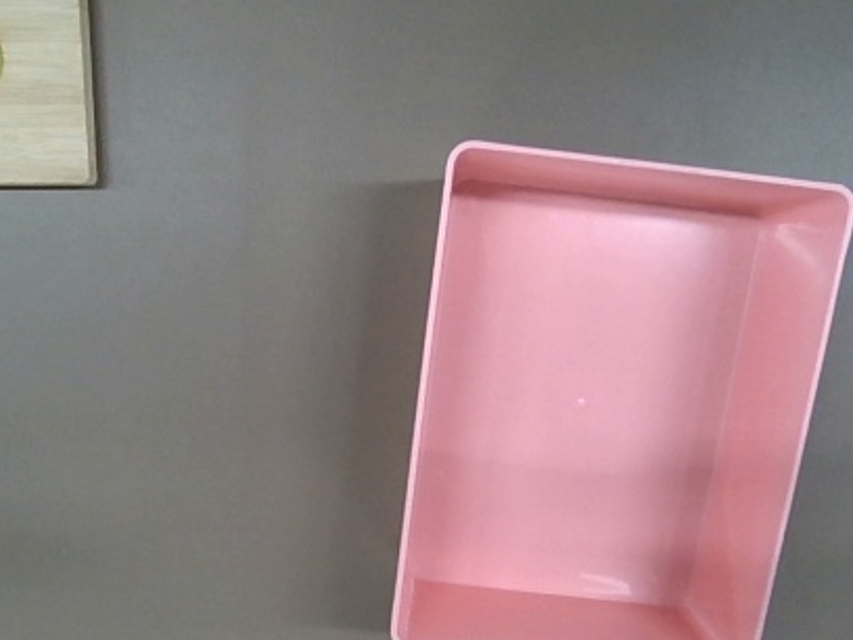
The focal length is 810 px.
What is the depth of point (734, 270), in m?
0.58
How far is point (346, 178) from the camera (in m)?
0.57
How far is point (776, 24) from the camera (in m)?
0.54
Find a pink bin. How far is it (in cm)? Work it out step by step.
Location: (630, 312)
Edge pixels: (421, 393), (803, 439)
Size in the image = √((803 − 421)² + (439 − 393)²) = 385 px
Actual size ≈ 25.6 cm
Distance from the camera = focal length × actual size ÷ size in the image = 810 × 25.6 ÷ 385 = 53.9 cm
